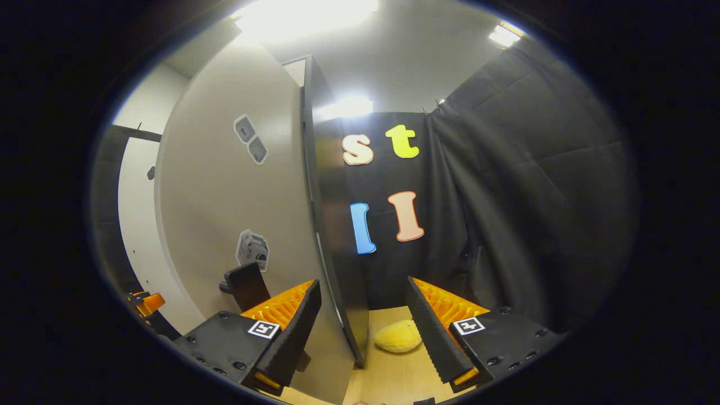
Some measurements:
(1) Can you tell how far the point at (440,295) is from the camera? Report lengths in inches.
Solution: 4.0in.
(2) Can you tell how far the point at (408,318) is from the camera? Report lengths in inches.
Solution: 26.2in.
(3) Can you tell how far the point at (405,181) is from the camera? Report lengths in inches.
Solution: 40.5in.
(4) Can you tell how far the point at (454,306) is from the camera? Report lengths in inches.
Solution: 3.3in.
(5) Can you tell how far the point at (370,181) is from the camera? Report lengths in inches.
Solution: 38.6in.
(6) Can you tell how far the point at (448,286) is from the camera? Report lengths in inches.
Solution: 35.9in.
